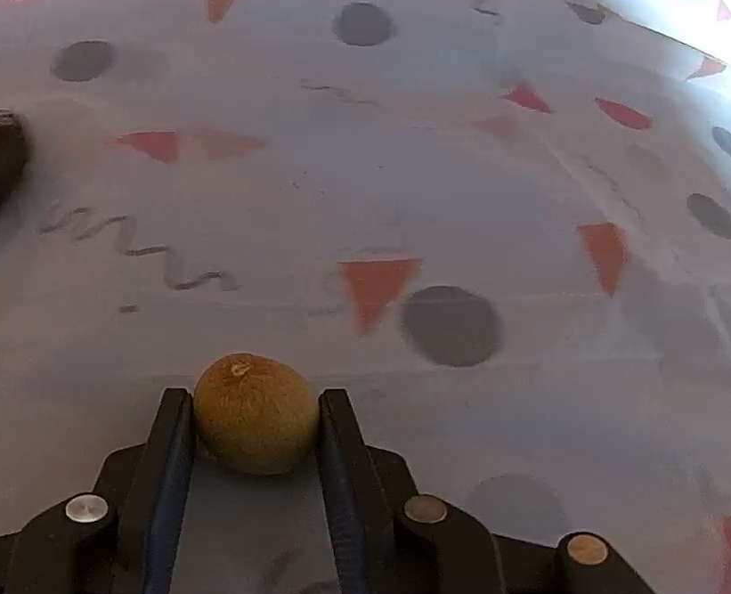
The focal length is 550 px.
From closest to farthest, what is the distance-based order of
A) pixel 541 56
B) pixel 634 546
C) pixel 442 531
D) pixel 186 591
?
pixel 442 531 < pixel 186 591 < pixel 634 546 < pixel 541 56

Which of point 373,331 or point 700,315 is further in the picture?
point 700,315

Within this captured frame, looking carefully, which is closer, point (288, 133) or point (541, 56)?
point (288, 133)

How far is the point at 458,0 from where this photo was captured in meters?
0.255

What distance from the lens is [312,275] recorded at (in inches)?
6.27

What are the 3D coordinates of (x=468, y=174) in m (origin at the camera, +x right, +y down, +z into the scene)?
(0.040, -0.045, 0.203)

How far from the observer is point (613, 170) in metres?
0.227

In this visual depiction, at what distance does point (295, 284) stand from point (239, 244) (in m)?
0.022

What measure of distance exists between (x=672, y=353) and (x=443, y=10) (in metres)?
0.197

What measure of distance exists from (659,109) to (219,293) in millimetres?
276

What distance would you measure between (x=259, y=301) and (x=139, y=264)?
0.124ft

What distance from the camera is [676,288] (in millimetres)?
183

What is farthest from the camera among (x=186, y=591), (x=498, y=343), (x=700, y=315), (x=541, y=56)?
(x=541, y=56)

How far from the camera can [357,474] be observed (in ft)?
0.293

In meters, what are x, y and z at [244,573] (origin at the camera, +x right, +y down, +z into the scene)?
(-0.023, 0.059, 0.105)

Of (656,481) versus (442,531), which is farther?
(656,481)

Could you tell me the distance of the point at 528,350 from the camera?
156 millimetres

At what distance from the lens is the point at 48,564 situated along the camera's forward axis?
0.058m

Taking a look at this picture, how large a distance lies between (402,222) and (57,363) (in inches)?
4.52

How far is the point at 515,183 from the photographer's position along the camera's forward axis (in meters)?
0.206

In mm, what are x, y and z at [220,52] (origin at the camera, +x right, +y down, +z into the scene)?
(-64, -113, 228)

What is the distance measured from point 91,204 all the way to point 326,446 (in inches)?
4.54

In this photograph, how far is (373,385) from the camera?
0.140 metres
